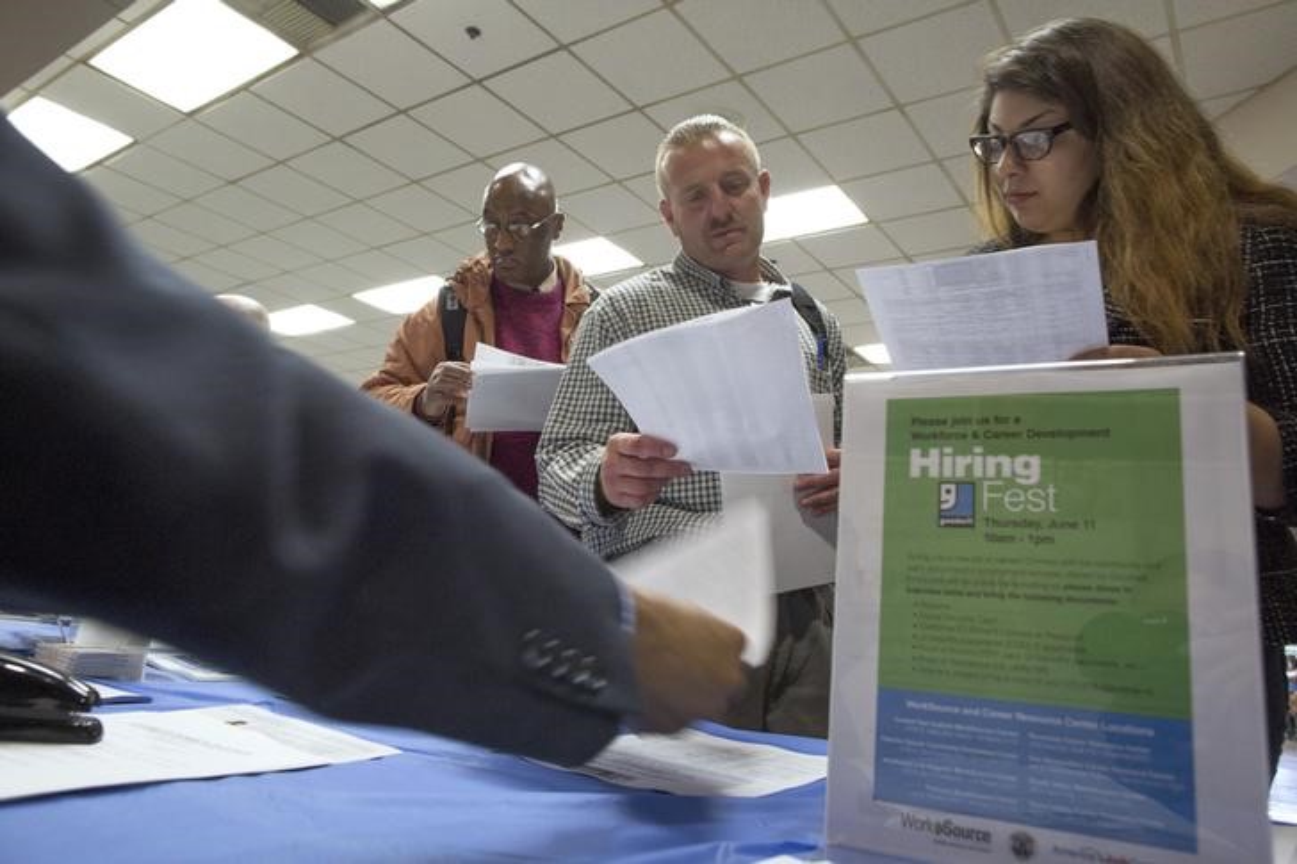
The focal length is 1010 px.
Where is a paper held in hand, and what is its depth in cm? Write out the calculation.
Position in the image: (722, 391)
Edges: (594, 355), (813, 421)
Size in the image = sqrt((813 - 594)**2 + (421 - 355)**2) = 229 px
Physical size ~ 23.0 cm
Depth = focal length * physical size / size in the image = 1010 * 23.0 / 229 = 101.4 cm
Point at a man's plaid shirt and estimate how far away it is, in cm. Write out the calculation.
Position in the image: (608, 417)
Edges: (562, 521), (761, 260)
Size in the image = sqrt((761 - 562)**2 + (521 - 260)**2) = 328 px
Physical size ~ 51.3 cm
Depth = focal length * physical size / size in the image = 1010 * 51.3 / 328 = 158.0 cm
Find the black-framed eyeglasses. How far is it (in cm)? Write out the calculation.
Position in the image: (1019, 143)
Edges: (973, 152), (1071, 127)
Size in the image = sqrt((1071 - 973)**2 + (152 - 127)**2) = 101 px
Physical size ~ 12.5 cm
Depth = focal length * physical size / size in the image = 1010 * 12.5 / 101 = 125.0 cm
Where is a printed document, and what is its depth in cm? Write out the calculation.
Position in the image: (989, 307)
Edges: (873, 316), (1101, 298)
Size in the image = sqrt((1101 - 873)**2 + (316 - 298)**2) = 229 px
Physical size ~ 21.6 cm
Depth = focal length * physical size / size in the image = 1010 * 21.6 / 229 = 95.3 cm
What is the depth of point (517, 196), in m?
2.222
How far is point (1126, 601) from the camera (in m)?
0.692
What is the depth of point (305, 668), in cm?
52.1
